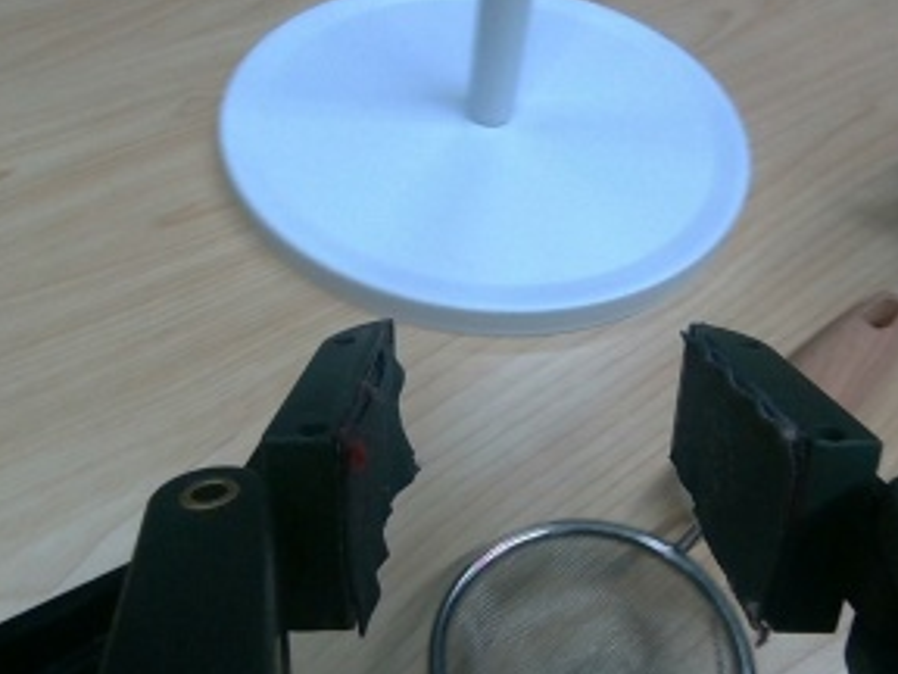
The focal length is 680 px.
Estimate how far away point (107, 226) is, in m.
0.24
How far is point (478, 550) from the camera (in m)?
0.18
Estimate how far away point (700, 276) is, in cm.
24.8
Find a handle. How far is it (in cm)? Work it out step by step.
Location: (855, 332)
Endpoints: (838, 319), (889, 370)
Apparent span = sqrt((889 - 838)^2 + (370 - 319)^2) = 72 px
True span ≈ 2.2 cm
Depth = focal length * true span / apparent span = 680 * 2.2 / 72 = 20.8 cm
